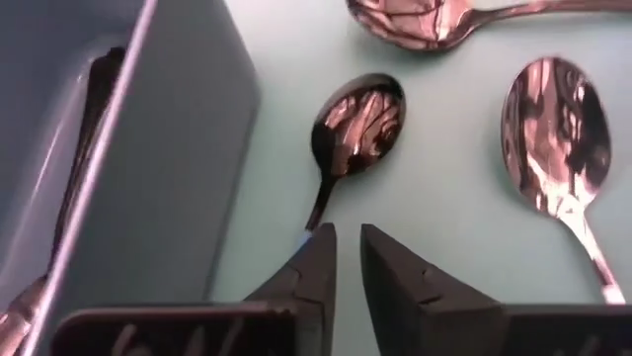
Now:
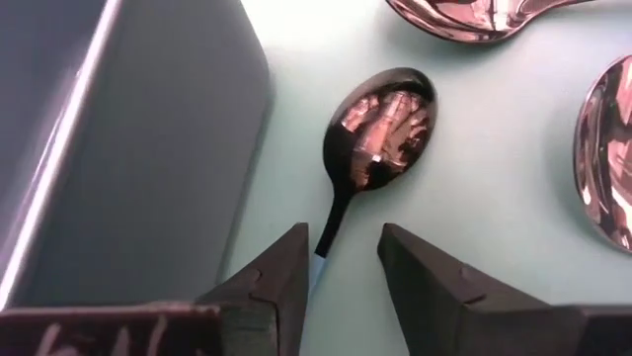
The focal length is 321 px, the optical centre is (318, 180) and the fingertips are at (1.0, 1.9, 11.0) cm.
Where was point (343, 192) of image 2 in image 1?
[327, 179]
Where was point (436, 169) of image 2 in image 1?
[404, 157]
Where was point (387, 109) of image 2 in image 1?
[363, 107]
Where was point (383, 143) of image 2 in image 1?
[360, 137]
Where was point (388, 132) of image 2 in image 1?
[364, 127]
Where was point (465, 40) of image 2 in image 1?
[414, 48]
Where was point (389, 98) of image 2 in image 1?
[365, 98]
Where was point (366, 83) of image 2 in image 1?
[345, 86]
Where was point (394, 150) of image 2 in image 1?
[369, 142]
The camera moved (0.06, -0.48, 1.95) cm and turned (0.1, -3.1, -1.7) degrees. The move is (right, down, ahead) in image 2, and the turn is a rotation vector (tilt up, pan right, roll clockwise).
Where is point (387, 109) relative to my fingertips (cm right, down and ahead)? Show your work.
Same point in image 1: (363, 107)
Lens distortion: small
With the camera's turn undone = (363, 107) rotated by (-0.1, 3.1, 1.7) degrees = (383, 109)
Parallax in x = 383 − 387 = -4 px, too small to triangulate
Depth ≈ 10.1 cm
Right of the camera = (x − centre x) × depth / focal length = (387 − 318) × 10.1 / 321 = 2.2 cm
Down from the camera = (y − centre y) × depth / focal length = (109 − 180) × 10.1 / 321 = -2.2 cm
From the fingertips = (right, down, depth) − fingertips = (2.2, -2.2, 10.1) − (1.0, 1.9, 11.0) = (1.2, -4.1, -0.9) cm
Would closing now pinch that exact spot? no
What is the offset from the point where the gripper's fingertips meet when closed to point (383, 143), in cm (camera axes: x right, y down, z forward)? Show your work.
Same point in image 1: (360, 137)
Lens distortion: small
With the camera's turn undone = (360, 137) rotated by (-0.1, 3.1, 1.7) degrees = (379, 139)
Parallax in x = 379 − 383 = -4 px, too small to triangulate
Depth ≈ 9.9 cm
Right of the camera = (x − centre x) × depth / focal length = (383 − 318) × 9.9 / 321 = 2.0 cm
Down from the camera = (y − centre y) × depth / focal length = (143 − 180) × 9.9 / 321 = -1.1 cm
From the fingertips = (right, down, depth) − fingertips = (2.0, -1.1, 9.9) − (1.0, 1.9, 11.0) = (1.0, -3.0, -1.1) cm
Would closing now pinch that exact spot? no
